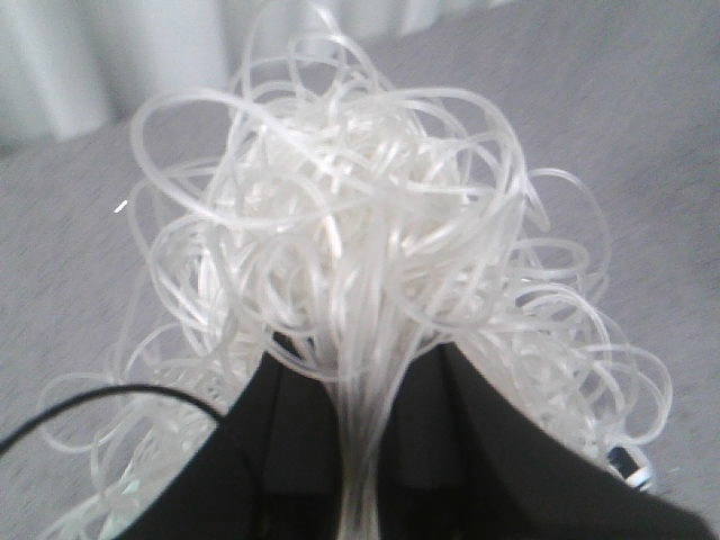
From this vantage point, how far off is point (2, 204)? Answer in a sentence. Point (2, 204) appears at a camera distance of 51.4 cm.
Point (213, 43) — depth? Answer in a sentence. By my estimate, point (213, 43) is 58.3 cm from the camera.
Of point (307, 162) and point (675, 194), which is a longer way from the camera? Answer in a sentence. Measured from the camera, the farther of point (307, 162) and point (675, 194) is point (675, 194).
